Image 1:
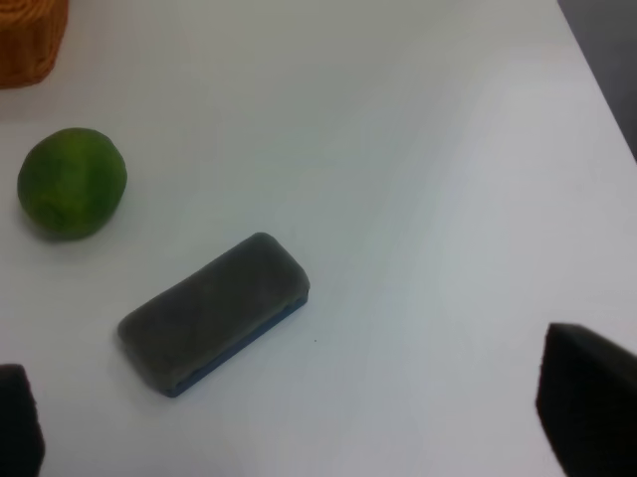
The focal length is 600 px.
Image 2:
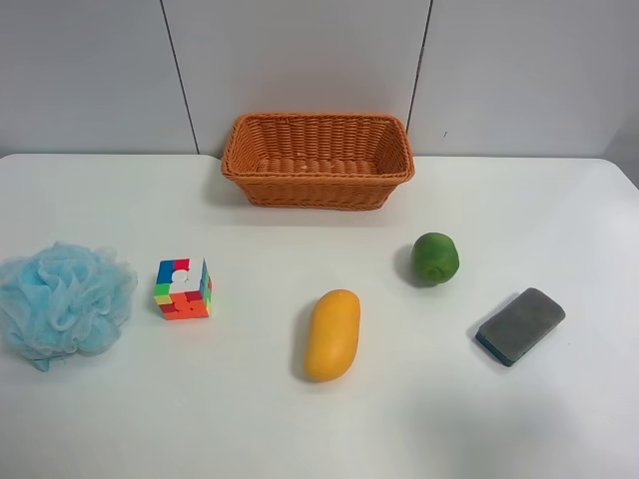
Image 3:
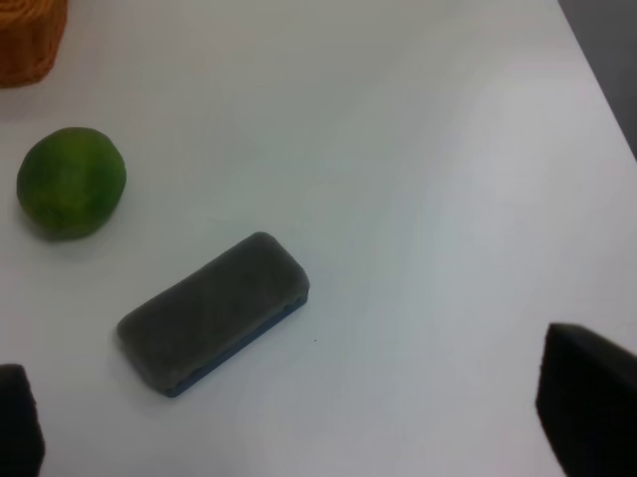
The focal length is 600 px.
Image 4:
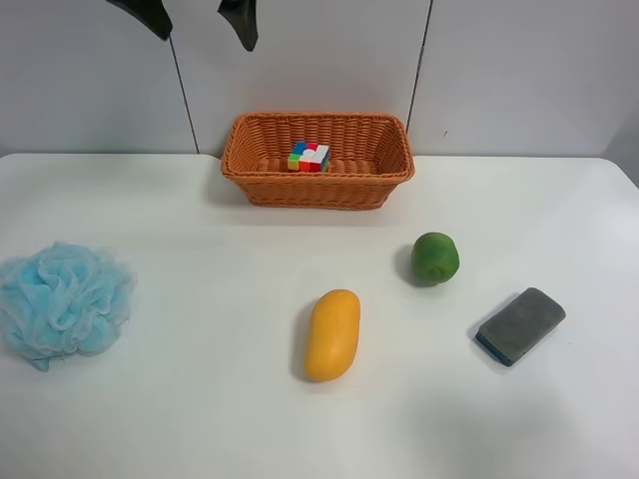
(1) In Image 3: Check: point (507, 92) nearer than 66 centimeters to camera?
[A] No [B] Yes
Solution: B
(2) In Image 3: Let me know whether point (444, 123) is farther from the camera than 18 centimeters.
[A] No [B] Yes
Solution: B
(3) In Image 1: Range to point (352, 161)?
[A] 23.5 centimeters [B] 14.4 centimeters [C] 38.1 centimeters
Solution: C
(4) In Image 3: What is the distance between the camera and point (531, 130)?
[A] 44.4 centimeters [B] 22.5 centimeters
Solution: A
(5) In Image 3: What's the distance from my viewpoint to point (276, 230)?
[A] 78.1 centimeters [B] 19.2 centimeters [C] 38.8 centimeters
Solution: C
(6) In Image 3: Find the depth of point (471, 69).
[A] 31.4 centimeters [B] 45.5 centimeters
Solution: B
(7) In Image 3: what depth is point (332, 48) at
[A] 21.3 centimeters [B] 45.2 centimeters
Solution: B
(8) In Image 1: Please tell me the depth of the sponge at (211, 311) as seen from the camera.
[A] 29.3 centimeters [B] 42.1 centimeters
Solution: A
